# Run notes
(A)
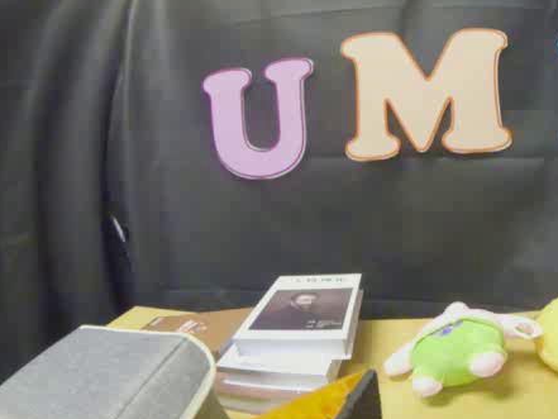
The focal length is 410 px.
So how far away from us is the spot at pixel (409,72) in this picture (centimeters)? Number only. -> 86.4
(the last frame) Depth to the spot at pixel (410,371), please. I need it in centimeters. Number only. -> 57.6
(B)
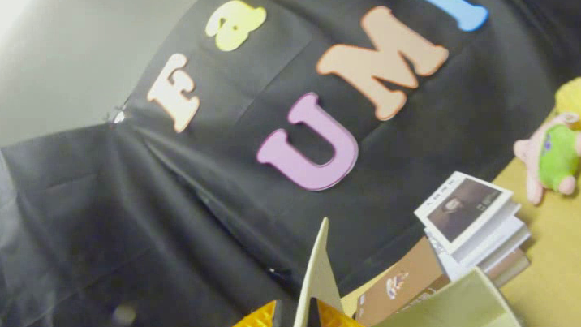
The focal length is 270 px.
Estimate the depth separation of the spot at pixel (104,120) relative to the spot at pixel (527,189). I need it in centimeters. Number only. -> 78.5
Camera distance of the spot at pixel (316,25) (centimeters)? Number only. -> 83.4
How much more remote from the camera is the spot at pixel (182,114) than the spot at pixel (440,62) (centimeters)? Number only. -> 38.5
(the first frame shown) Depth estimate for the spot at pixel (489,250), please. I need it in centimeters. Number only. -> 84.1
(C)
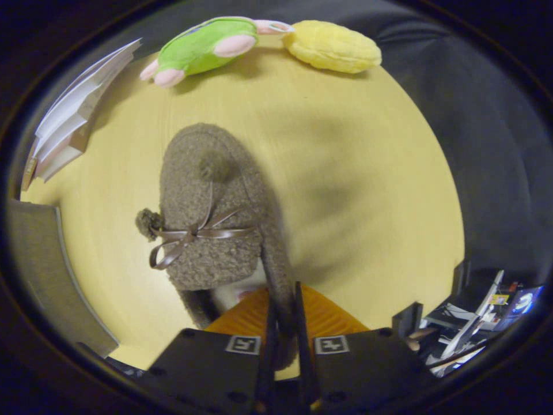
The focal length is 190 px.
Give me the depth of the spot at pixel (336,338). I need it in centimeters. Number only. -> 6.0
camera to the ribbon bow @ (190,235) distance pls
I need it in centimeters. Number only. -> 10.2
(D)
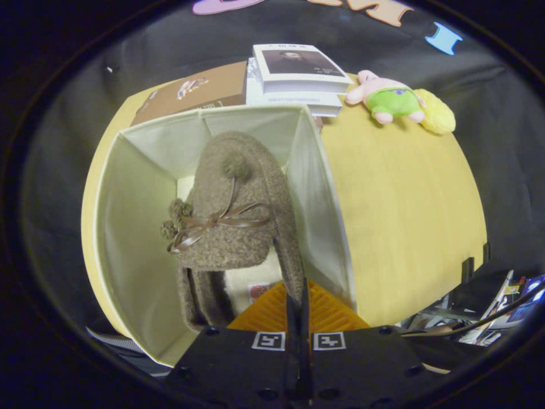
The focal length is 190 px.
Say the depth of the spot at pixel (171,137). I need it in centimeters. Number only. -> 16.8
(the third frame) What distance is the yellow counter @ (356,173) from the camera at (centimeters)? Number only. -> 21.2
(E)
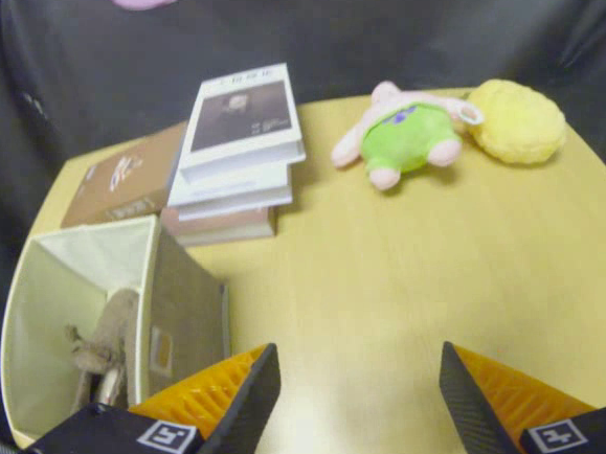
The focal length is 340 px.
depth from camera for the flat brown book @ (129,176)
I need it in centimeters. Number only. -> 53.2
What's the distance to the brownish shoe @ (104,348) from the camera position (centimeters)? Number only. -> 30.2
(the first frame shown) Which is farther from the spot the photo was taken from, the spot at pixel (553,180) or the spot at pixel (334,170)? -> spot at pixel (334,170)
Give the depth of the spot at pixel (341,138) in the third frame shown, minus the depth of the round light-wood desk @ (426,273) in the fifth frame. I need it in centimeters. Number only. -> -17.8
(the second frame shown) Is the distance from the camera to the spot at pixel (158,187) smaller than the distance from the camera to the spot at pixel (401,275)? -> no
